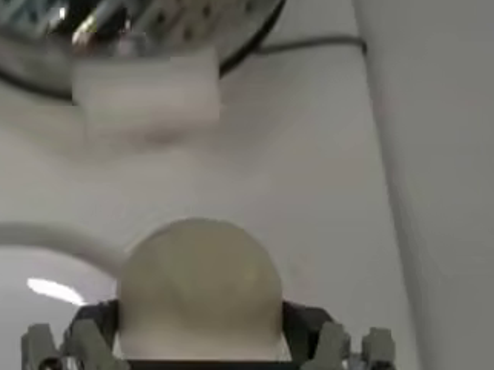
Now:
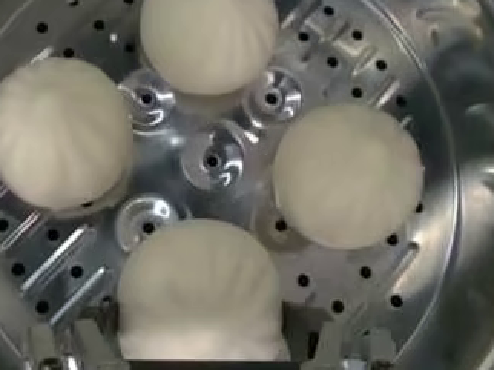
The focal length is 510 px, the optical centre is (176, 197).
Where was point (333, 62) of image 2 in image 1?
out of view
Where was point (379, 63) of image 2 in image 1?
out of view
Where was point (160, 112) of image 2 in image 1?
out of view
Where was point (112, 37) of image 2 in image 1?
out of view
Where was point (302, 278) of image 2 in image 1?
out of view
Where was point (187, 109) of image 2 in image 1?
out of view
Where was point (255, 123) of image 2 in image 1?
out of view
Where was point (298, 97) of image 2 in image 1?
out of view
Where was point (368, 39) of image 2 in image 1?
out of view
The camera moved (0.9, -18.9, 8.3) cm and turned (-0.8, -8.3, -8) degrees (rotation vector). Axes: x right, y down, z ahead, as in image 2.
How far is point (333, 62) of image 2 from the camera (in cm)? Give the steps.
Match in image 1: out of view, so can't triangulate
Depth by eye ≈ 29.7 cm
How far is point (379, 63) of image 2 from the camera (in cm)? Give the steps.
Match in image 1: out of view, so can't triangulate
Depth by eye ≈ 29.7 cm
